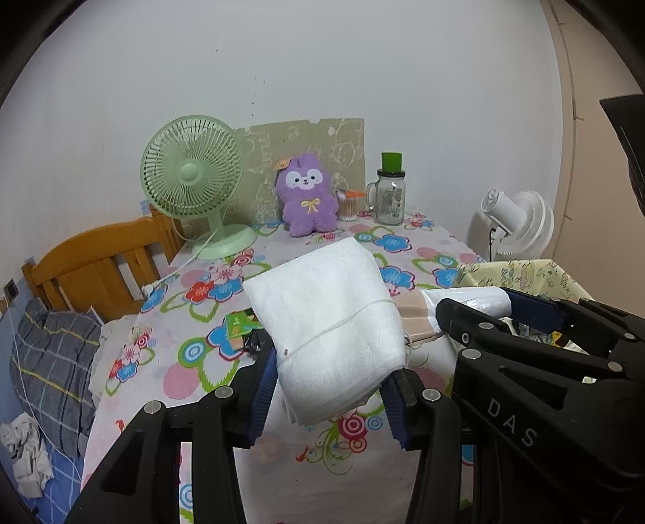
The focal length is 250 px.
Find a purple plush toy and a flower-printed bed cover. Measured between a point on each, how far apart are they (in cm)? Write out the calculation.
Purple plush toy: pixel (303, 186), depth ≈ 56.2 cm
Flower-printed bed cover: pixel (337, 470), depth ≈ 17.7 cm
Gap in the image plane ≈ 40.3 cm
Depth gap = 56.2 - 17.7 = 38.5 cm
Straight-line distance = sqrt(gap in the image plane^2 + depth gap^2) = sqrt(40.3^2 + 38.5^2) = 55.7 cm
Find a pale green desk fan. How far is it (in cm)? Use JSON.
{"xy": [191, 164], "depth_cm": 37.0}
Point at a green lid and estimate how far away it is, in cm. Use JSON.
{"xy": [390, 161], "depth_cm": 53.6}
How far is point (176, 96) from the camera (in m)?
0.434
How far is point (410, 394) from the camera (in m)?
0.073
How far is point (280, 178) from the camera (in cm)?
58.0
